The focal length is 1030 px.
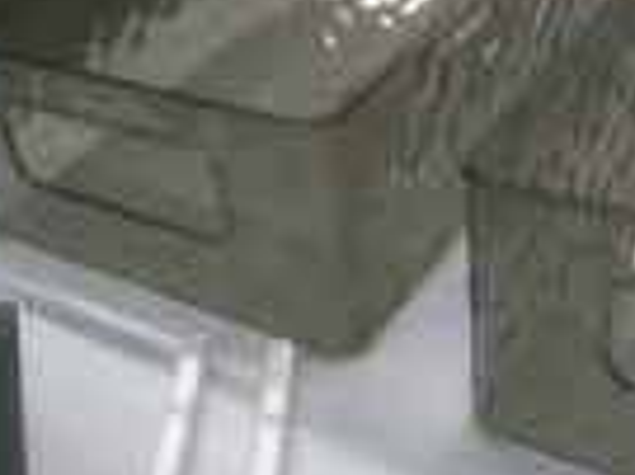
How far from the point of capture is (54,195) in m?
0.31

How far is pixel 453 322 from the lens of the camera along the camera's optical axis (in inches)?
11.59

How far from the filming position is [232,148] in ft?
0.83

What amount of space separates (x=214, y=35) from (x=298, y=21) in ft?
0.15

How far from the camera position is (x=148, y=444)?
0.27 m

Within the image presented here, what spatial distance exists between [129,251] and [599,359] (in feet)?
0.48

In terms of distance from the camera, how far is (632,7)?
286mm

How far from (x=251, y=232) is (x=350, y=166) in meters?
0.04

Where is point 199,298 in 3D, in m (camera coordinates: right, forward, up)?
(-0.035, 0.302, -0.018)

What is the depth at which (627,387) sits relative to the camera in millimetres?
216

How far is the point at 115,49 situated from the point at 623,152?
189 millimetres

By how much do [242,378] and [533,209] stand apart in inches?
4.27

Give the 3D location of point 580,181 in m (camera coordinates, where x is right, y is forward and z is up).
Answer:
(0.071, 0.285, 0.015)

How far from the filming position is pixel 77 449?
267 millimetres

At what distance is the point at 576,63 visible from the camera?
0.852 ft

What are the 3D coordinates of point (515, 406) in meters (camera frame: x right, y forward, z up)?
(0.047, 0.245, -0.041)

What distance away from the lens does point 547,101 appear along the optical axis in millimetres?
249
